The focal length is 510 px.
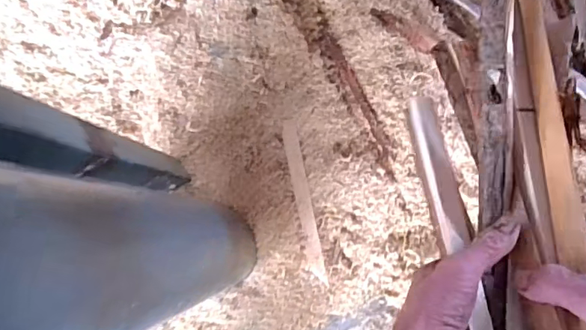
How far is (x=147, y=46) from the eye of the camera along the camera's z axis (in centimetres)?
63.5

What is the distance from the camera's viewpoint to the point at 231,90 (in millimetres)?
622

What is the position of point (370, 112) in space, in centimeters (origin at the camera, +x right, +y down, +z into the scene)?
(9.6, -6.4, 63.8)

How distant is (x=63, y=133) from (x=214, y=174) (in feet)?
0.941

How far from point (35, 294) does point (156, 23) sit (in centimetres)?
51.2

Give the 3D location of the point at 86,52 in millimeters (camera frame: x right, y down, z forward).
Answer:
(-261, -140, 668)

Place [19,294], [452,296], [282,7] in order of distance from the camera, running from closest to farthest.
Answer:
1. [19,294]
2. [452,296]
3. [282,7]

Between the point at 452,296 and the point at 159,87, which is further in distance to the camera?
the point at 159,87

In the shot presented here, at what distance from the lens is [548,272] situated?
1.082 ft

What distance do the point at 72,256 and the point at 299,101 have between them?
43.0 centimetres

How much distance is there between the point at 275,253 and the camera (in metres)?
0.659

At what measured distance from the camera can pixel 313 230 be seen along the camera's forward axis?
656mm

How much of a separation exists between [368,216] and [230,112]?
216 mm

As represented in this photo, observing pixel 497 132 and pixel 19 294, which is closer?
pixel 19 294

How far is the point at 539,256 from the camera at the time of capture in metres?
0.362

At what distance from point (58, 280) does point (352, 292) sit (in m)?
0.497

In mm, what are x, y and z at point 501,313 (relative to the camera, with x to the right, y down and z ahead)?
(150, 107, 361)

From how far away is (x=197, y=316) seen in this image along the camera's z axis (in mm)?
680

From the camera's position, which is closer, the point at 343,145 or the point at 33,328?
the point at 33,328

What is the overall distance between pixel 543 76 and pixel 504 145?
0.073 meters

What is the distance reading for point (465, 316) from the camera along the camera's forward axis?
1.100ft

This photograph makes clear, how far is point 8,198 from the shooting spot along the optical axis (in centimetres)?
19.0

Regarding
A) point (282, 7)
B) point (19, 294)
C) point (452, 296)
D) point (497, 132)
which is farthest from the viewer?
point (282, 7)
